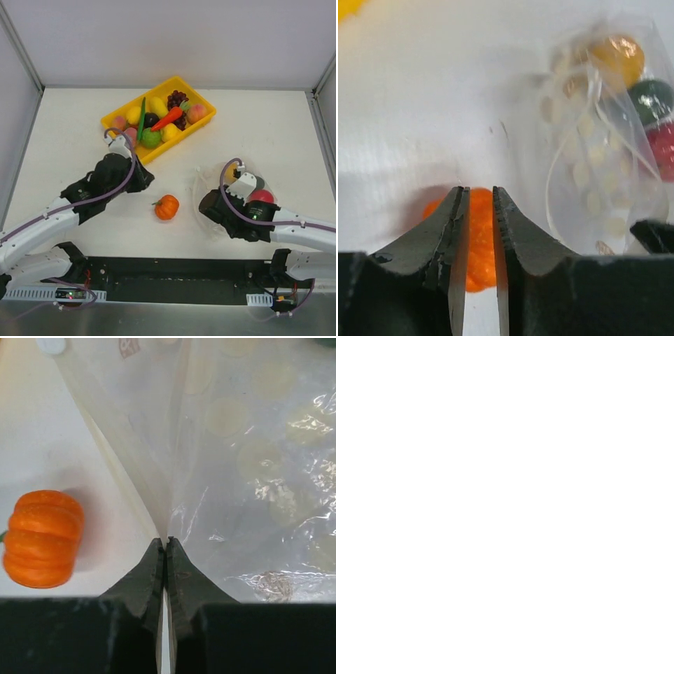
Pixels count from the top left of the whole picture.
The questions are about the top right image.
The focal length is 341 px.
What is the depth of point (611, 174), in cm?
42.3
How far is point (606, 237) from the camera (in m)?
0.418
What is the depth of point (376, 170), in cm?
28.1
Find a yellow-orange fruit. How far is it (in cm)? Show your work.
Position in the image: (616, 56)
Endpoints: (604, 38), (636, 82)
Size in the image = sqrt((636 - 604)^2 + (82 - 38)^2) = 54 px
True size ≈ 7.0 cm
Distance = focal length * true size / size in the image = 341 * 7.0 / 54 = 44.2 cm
